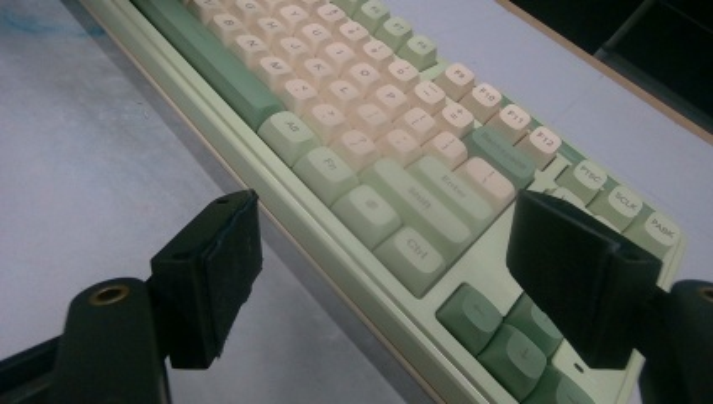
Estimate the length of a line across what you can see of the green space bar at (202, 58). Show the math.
Real size ≈ 1.7 cm
Edges: (193, 69), (219, 42)
Apparent size = √((219 - 193)² + (69 - 42)²) = 37 px
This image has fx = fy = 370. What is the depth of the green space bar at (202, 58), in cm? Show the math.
Depth = focal length × real size / apparent size = 370 × 1.7 / 37 = 17.0 cm
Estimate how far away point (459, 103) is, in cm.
19.7
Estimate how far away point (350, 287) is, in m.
0.13
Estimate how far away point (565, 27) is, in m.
1.44
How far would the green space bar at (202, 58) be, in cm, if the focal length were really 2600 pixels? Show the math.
Depth = focal length × real size / apparent size = 2600 × 1.7 / 37 = 119.5 cm
